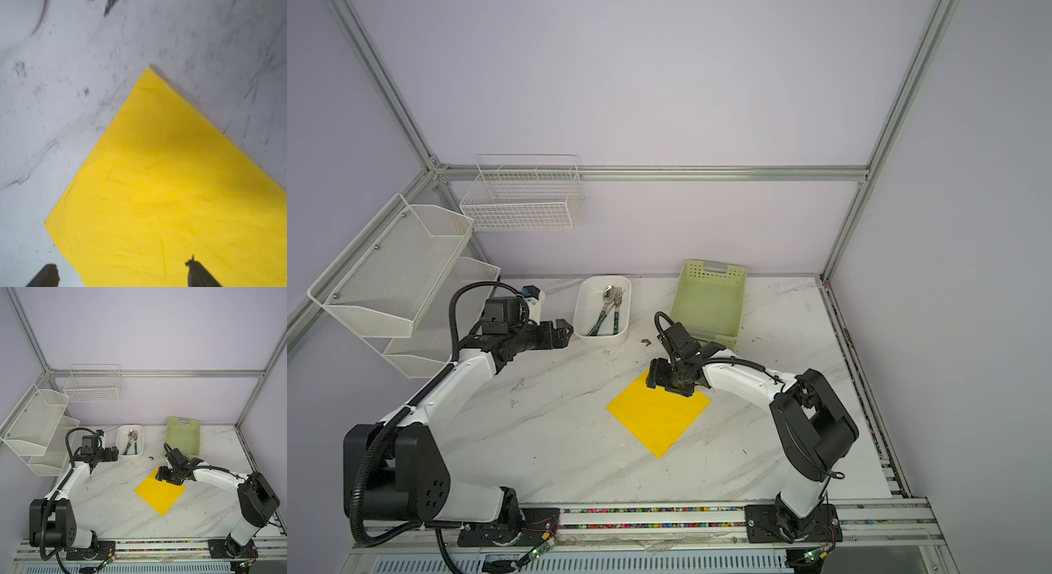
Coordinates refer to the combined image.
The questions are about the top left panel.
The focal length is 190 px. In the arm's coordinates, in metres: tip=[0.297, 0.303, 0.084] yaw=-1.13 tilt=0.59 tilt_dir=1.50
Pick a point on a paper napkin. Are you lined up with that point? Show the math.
Paper napkin: pixel (190, 205)
Spot straight below the gripper: (162, 213)
Offset right in the image ~ 0.021 m
Offset up in the image ~ 0.011 m
Image right, in the arm's axes = (cos(yaw), sin(yaw)) = (cos(-1.13), sin(-1.13)) = (0.427, -0.904)
Image up, in the arm's axes = (-sin(yaw), cos(yaw)) = (0.904, 0.427)
Move = offset right * image right + offset up * image up = 0.021 * (0.427, -0.904) + 0.011 * (0.904, 0.427) = (0.019, -0.014) m
Target = tip + move = (0.297, 0.303) + (0.019, -0.014) = (0.316, 0.289) m
Length of the move = sqrt(0.019**2 + (-0.014)**2) = 0.024 m
Lined up (within 0.02 m)? 0.024 >= 0.02, so no
